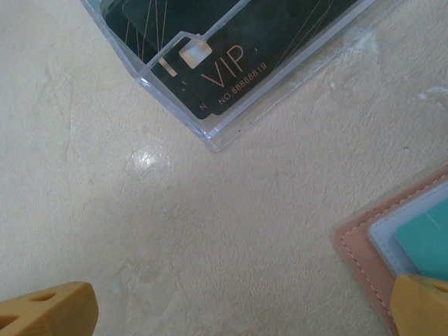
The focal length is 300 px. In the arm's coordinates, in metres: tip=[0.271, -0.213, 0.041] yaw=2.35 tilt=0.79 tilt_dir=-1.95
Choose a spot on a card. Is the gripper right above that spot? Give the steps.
Card: at (445, 238)
Where the gripper would land: (267, 284)
Error right in the picture ≈ 0.060 m
Error up in the picture ≈ 0.017 m
Picture right, in the arm's axes = (cos(yaw), sin(yaw)) = (cos(2.35), sin(2.35)) = (-0.703, 0.711)
Picture up, in the arm's axes = (-sin(yaw), cos(yaw)) = (-0.711, -0.703)
Move = error right × picture right + error up × picture up = 0.060 × (-0.703, 0.711) + 0.017 × (-0.711, -0.703) = (-0.054, 0.031) m
New position = tip + move = (0.271, -0.213) + (-0.054, 0.031) = (0.217, -0.182) m
Distance to move = √((-0.054)² + 0.031²) = 0.062 m
Lined up (within 0.02 m)? 0.062 ≥ 0.02, so no
